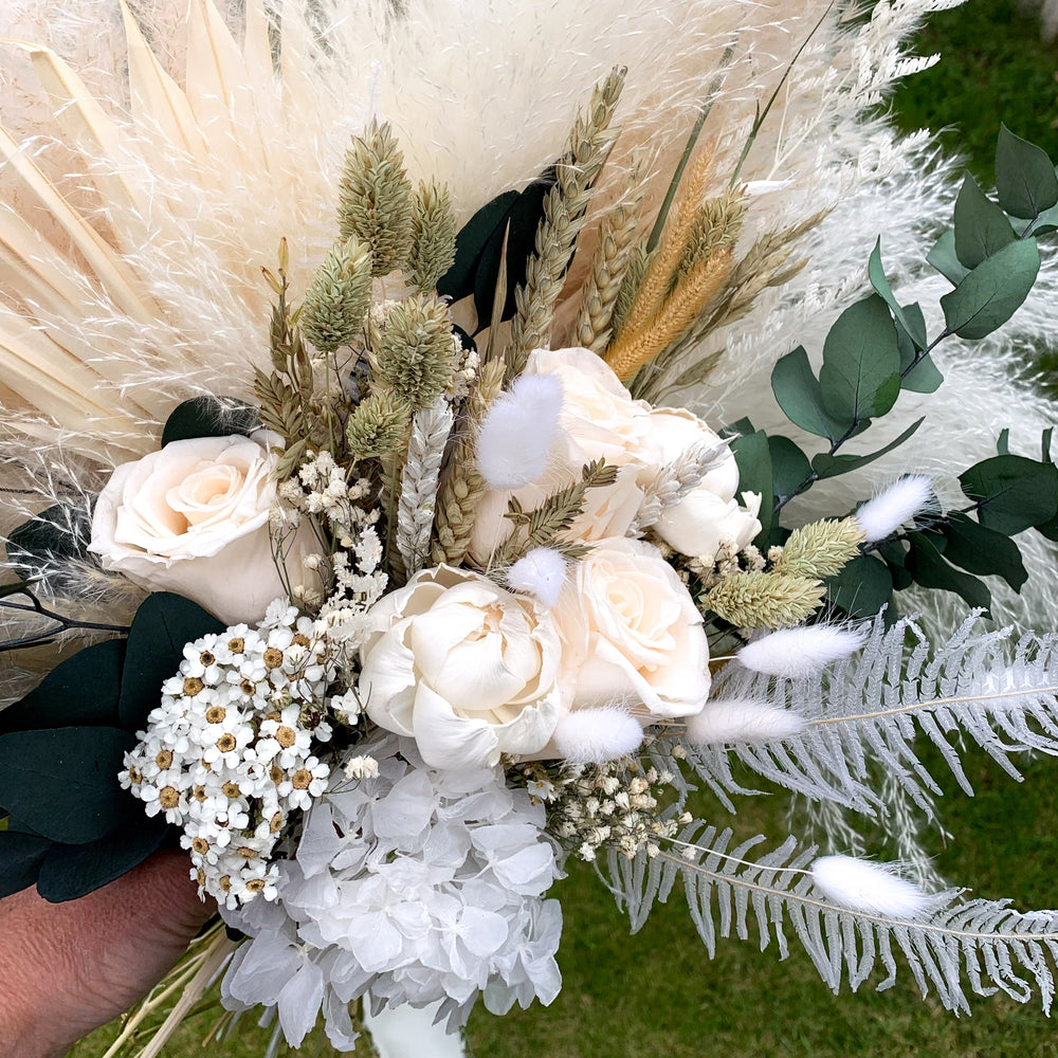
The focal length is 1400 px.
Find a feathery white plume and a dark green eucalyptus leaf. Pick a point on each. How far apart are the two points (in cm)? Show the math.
Feathery white plume: pixel (800, 650), depth ≈ 39.2 cm
Dark green eucalyptus leaf: pixel (516, 250), depth ≈ 41.4 cm
Offset across the image ≈ 14.1 cm
Depth offset = 41.4 - 39.2 = 2.2 cm
Straight-line distance = √(offset across the image² + depth offset²) = √(14.1² + 2.2²) = 14.3 cm
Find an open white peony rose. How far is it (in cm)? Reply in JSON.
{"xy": [197, 525], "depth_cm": 38.4}
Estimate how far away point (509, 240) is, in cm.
41.2
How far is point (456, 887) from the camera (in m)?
0.409
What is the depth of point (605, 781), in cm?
41.3
